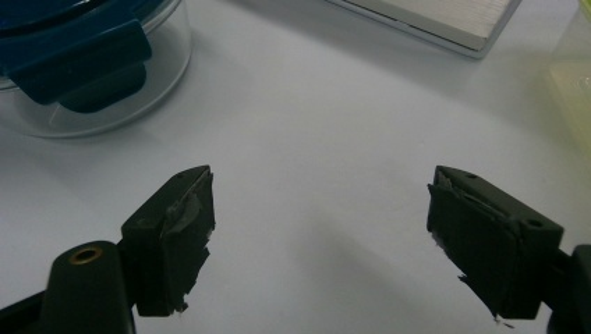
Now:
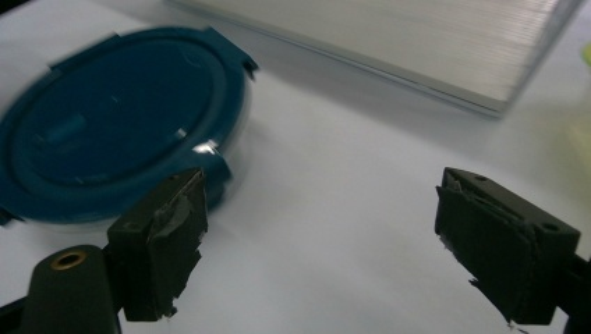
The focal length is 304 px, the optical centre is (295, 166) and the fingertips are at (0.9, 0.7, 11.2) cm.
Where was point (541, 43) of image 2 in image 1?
out of view
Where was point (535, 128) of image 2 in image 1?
[514, 71]
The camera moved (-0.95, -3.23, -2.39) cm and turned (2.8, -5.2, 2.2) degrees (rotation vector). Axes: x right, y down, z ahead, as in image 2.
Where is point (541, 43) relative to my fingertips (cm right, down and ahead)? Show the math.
Match in image 1: out of view, so can't triangulate
Estimated depth ≈ 24.0 cm
Right of the camera ≈ 19.7 cm
Down from the camera ≈ -9.8 cm
Offset = (right, down, depth) − fingertips = (19.7, -9.8, 24.0) − (0.9, 0.7, 11.2) = (18.8, -10.5, 12.8) cm
Between the fingers? no
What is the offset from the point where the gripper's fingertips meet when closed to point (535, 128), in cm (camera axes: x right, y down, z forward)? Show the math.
Match in image 1: (514, 71)
Lens distortion: small
With the camera's turn undone = (514, 71) rotated by (-2.8, 5.2, -2.2) degrees = (551, 71)
Disparity in y = 71 − 128 = -57 px
Pixels from centre = 71 − 166 = -95 px
Depth = (focal length × move down − pixels from centre × move ahead) ÷ disparity = (304 × (-3.23) − (-95) × (-2.39)) ÷ (-57) = (-981.92 − 227.05) ÷ (-57) = -1208.97 ÷ (-57) = 21.2 cm
Right of the camera ≈ 17.0 cm
Down from the camera ≈ -2.7 cm
Offset = (right, down, depth) − fingertips = (17.0, -2.7, 21.2) − (0.9, 0.7, 11.2) = (16.1, -3.4, 10.0) cm
Between the fingers? no
